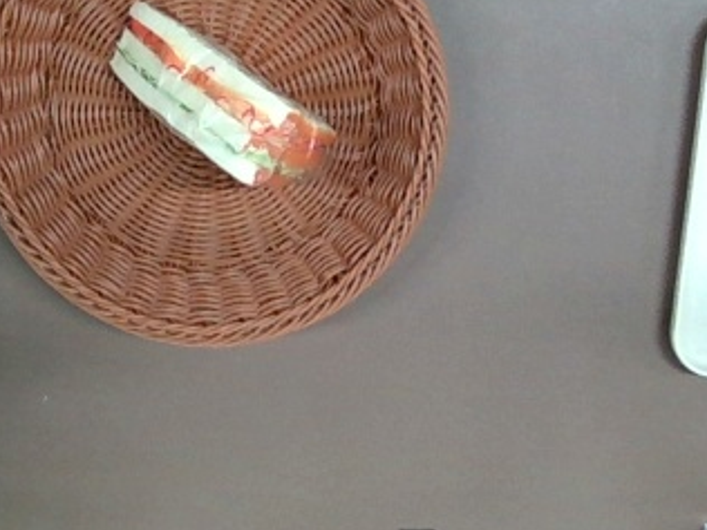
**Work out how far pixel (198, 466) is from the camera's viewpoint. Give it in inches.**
25

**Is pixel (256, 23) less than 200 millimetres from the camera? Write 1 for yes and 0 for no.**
0

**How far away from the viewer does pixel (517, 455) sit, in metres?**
0.66

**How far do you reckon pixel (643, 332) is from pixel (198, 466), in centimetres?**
33

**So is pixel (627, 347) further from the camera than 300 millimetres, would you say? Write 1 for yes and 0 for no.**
1

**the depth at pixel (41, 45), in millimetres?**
524

